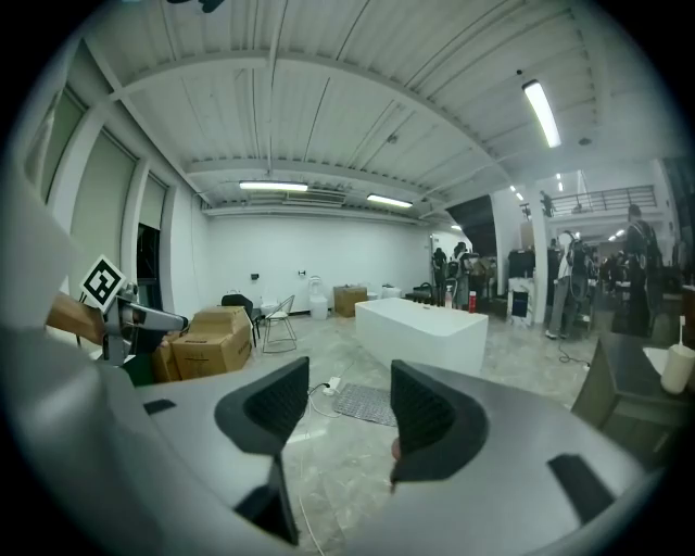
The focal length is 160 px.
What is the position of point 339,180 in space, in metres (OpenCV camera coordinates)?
(-0.208, -2.066, 3.093)

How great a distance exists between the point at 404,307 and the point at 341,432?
1443 mm

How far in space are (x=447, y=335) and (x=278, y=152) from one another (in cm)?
313.9

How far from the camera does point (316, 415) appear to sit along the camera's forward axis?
0.991 meters

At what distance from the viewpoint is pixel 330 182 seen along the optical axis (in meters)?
3.138

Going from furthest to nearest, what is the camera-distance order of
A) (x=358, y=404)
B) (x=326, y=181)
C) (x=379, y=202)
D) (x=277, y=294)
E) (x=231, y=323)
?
(x=379, y=202)
(x=277, y=294)
(x=326, y=181)
(x=231, y=323)
(x=358, y=404)

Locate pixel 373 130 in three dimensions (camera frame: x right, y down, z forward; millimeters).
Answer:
(317, -2003, 1734)

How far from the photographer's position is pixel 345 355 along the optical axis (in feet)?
6.317

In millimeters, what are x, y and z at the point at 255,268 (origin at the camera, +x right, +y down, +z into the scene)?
(-2214, -269, 3563)

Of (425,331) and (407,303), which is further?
(407,303)

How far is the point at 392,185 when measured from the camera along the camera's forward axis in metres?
3.008

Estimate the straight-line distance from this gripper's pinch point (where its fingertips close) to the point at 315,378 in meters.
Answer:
1.674

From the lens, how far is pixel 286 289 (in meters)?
3.839

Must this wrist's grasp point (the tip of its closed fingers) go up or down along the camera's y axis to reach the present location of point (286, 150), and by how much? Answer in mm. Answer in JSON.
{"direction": "up", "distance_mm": 2038}

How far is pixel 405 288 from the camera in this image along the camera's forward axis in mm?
5260

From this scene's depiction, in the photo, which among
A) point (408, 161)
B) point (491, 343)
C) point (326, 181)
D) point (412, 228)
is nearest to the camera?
point (491, 343)

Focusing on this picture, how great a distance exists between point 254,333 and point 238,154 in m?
2.782

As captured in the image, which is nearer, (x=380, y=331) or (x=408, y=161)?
(x=380, y=331)

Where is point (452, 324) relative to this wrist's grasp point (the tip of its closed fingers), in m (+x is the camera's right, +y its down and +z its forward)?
(0.850, 0.308, 1.085)

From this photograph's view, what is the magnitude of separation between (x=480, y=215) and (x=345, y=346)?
4769 mm

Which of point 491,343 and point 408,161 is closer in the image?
point 491,343

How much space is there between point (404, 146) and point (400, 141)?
0.132 metres

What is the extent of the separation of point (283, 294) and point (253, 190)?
250.0 centimetres

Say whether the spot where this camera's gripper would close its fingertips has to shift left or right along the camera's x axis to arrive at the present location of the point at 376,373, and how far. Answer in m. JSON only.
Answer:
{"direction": "right", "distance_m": 0.280}

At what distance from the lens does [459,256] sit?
2.925 metres

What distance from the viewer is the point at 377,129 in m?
1.730

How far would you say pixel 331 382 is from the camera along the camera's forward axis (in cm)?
135.5
